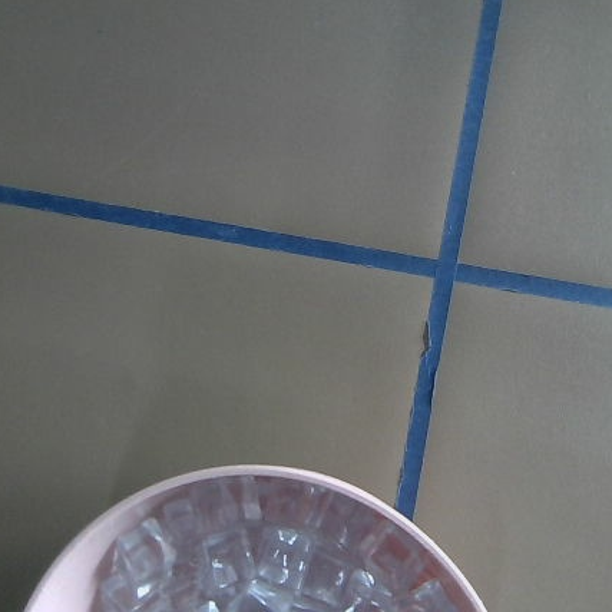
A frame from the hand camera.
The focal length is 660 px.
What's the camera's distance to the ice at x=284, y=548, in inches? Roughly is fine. Roughly 11in from the viewpoint.
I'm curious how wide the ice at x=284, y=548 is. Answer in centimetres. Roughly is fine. It measures about 2cm.
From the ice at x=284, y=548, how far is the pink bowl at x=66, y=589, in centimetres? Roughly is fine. I'd say 9cm.
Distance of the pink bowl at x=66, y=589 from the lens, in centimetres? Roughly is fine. It's roughly 28cm from the lens.
